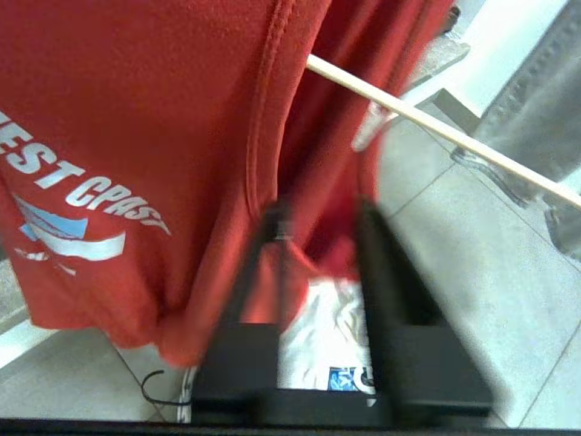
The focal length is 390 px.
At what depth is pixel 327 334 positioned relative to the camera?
0.60 m

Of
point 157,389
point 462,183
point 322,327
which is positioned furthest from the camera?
point 462,183

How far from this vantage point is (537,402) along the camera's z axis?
3.286 feet

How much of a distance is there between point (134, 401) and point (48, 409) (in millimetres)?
160

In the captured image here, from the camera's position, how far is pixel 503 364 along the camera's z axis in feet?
3.38

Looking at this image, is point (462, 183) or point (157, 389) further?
point (462, 183)

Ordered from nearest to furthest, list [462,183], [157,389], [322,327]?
1. [322,327]
2. [157,389]
3. [462,183]

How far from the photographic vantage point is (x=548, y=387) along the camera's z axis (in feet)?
3.38

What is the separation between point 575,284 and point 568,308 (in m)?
0.10

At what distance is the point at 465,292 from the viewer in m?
1.11

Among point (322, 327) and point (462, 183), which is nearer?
point (322, 327)

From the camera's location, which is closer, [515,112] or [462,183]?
[515,112]

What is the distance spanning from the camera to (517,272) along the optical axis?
46.54 inches

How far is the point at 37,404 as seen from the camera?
0.76 metres

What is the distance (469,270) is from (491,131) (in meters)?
0.52

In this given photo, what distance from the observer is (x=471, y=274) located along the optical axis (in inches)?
44.83

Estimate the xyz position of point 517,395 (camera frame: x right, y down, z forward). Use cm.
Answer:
(58.1, 45.4, 99.8)

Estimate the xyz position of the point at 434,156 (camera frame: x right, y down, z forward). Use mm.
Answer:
(482, -206, 1330)

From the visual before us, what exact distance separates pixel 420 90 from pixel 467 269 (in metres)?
0.56

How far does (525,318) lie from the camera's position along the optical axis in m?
1.11

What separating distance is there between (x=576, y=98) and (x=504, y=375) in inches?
28.17

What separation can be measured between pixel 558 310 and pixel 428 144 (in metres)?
0.64

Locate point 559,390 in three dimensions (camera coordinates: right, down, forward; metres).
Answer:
(0.712, 0.456, 1.032)
